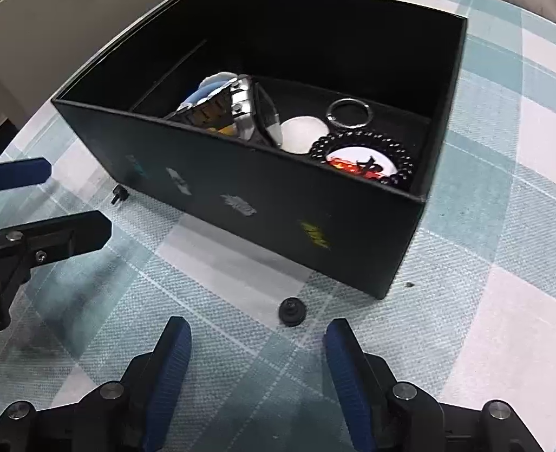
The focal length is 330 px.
Is it the case that pixel [501, 298] lies farther from the camera than pixel [351, 117]? Answer: No.
Out of pixel [322, 322] and pixel [20, 176], which one is the farther away? Answer: pixel [20, 176]
Pixel [471, 245] and pixel [65, 40]: distance, in centimetres? Digits only. Answer: 47
What's the 3D distance pixel [501, 298] to pixel [20, 176], in centimetres? Digits only. Answer: 28
what depth is pixel [65, 40] at
Use centimetres. Digits only. Answer: 31
